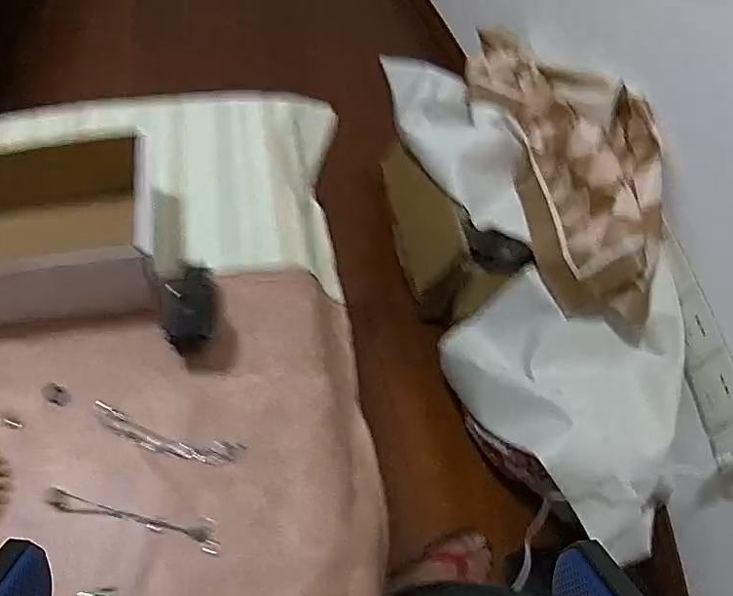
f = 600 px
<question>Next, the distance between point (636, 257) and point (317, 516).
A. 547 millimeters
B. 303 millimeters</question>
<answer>A.</answer>
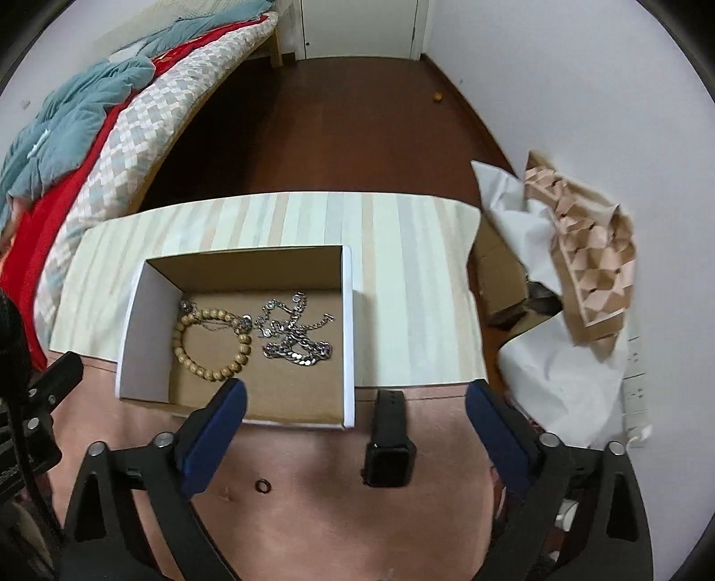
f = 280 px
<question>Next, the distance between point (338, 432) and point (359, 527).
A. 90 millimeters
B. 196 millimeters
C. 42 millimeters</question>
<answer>A.</answer>
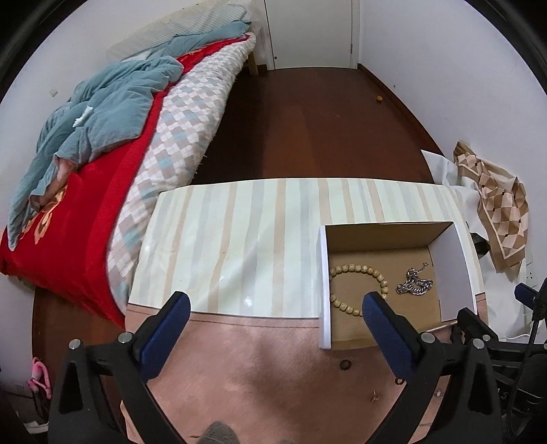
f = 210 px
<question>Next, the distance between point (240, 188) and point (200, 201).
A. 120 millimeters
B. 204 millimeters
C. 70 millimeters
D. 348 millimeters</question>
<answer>C.</answer>
